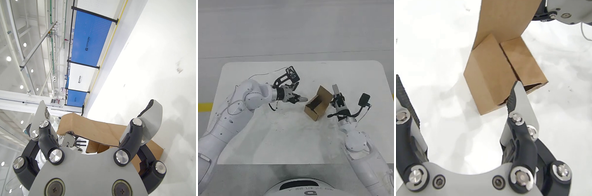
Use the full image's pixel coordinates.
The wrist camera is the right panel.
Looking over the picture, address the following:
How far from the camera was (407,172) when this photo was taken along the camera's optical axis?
0.061 meters

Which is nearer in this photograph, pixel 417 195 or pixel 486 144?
pixel 417 195

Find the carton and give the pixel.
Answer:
[488,79]

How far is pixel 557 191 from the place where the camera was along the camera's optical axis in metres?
0.078

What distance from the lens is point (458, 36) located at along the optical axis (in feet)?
0.848

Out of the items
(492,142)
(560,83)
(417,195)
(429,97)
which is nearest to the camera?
(417,195)

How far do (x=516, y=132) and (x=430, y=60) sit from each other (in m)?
0.209

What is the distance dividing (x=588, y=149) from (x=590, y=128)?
0.041 m

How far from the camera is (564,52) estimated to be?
1.133ft

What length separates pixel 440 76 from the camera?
23.2 cm

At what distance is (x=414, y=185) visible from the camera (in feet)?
0.186

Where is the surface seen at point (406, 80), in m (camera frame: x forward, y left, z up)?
(0.209, 0.144, 0.028)

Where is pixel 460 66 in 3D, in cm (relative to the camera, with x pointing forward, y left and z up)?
(24.9, 6.0, 5.7)

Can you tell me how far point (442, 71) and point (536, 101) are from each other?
187 mm

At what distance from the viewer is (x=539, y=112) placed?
28.7cm

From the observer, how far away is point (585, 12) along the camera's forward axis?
0.580 feet

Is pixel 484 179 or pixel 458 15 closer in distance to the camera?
pixel 484 179

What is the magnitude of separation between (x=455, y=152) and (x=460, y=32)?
0.220 m
